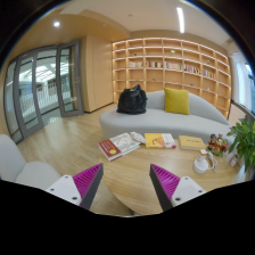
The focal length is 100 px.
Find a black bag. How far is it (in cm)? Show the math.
Pixel: (132, 100)
Edges: (118, 99), (146, 99)
Span in the image = 146 - 118 = 28 px
Real span ≈ 34.4 cm
Depth = focal length × real span / span in the image = 100 × 34.4 / 28 = 122.9 cm
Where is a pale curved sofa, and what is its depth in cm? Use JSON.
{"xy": [159, 116], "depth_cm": 117.4}
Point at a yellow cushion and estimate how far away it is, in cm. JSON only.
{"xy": [177, 100], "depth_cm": 125.6}
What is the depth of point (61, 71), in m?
1.744
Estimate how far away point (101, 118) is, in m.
1.192
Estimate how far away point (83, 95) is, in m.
2.177
